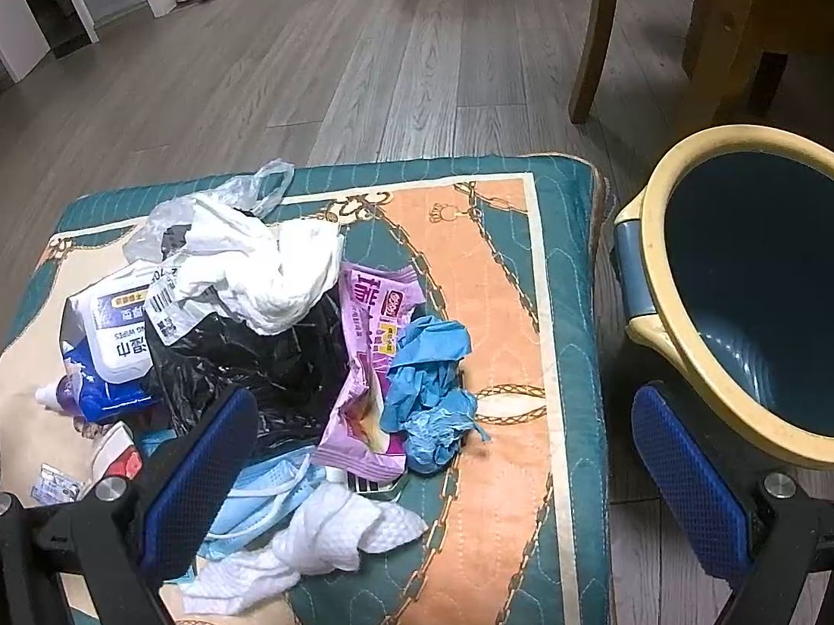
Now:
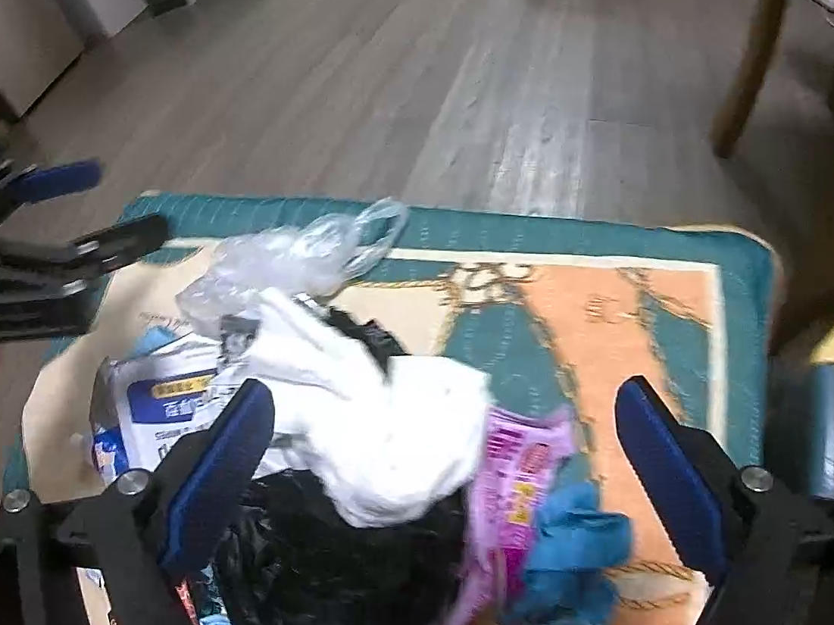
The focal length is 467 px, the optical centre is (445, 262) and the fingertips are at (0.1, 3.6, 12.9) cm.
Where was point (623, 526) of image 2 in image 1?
[460, 328]
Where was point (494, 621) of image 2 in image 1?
[377, 426]
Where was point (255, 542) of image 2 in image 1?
[193, 377]
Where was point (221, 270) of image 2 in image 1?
[156, 221]
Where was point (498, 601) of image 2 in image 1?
[377, 407]
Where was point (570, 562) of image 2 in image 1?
[419, 356]
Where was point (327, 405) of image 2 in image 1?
[238, 259]
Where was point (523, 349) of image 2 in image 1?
[385, 247]
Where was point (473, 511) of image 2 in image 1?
[344, 324]
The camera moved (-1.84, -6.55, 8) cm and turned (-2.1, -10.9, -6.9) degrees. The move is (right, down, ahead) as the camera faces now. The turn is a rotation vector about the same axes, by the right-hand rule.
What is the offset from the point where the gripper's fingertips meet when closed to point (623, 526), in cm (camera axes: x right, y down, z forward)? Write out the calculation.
Match in image 1: (460, 328)
Lens distortion: too large to triangulate
Estimated depth ≈ 13.6 cm
Right of the camera ≈ 6.2 cm
Down from the camera ≈ 9.3 cm
From the fingertips = (right, down, depth) - fingertips = (6.2, 9.3, 13.6) - (0.1, 3.6, 12.9) = (6.1, 5.7, 0.7) cm
Would closing now pinch that exact spot? no
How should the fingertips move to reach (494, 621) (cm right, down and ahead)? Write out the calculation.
Match in image 1: (377, 426)
Lens distortion: too large to triangulate
Estimated depth ≈ 12.7 cm
Right of the camera ≈ 1.7 cm
Down from the camera ≈ 12.6 cm
From the fingertips = (right, down, depth) - fingertips = (1.7, 12.6, 12.7) - (0.1, 3.6, 12.9) = (1.6, 9.0, -0.2) cm
Would closing now pinch that exact spot? no
